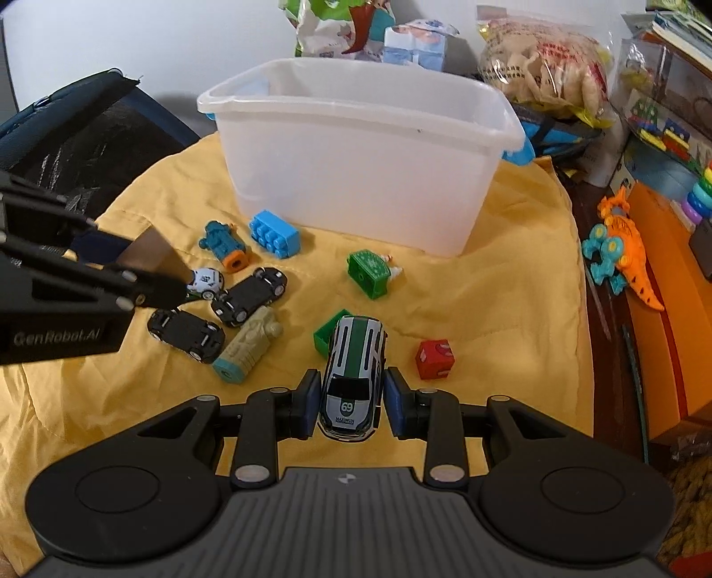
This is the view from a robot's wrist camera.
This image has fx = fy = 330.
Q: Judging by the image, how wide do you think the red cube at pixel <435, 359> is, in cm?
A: 2.6 cm
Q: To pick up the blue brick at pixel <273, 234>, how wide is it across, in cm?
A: 3.1 cm
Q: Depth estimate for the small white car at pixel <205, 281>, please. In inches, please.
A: 9.9 in
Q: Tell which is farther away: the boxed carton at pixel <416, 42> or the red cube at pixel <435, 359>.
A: The boxed carton
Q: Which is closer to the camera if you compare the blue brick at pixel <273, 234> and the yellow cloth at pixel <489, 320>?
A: The yellow cloth
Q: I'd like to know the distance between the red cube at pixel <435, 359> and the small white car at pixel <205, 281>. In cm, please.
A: 18.6 cm
